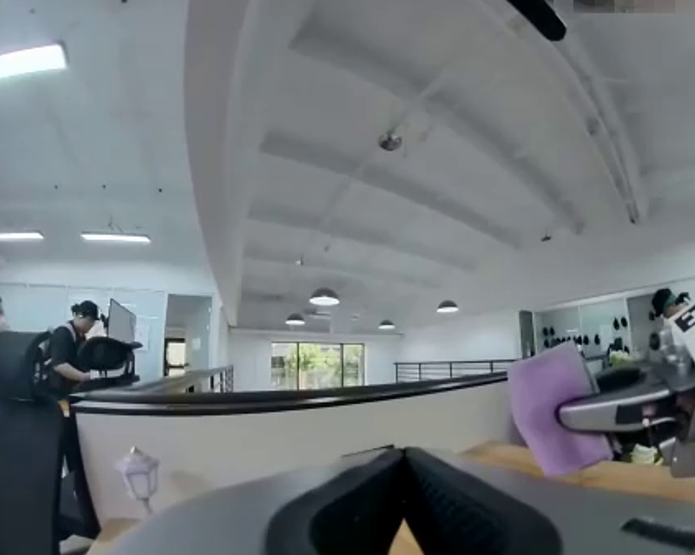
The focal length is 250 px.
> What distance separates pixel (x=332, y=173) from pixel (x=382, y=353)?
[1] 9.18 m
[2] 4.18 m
[2] 4.18 m
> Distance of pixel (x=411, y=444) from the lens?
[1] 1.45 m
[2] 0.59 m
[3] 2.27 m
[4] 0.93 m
[2] 0.59 m
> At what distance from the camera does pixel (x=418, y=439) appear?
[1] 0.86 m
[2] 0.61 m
[2] 0.61 m
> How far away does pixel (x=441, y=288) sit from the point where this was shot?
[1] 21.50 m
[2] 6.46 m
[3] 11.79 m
[2] 6.46 m
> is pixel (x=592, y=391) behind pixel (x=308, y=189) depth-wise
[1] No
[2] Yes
[1] No
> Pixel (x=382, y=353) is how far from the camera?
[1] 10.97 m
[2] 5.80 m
[2] 5.80 m
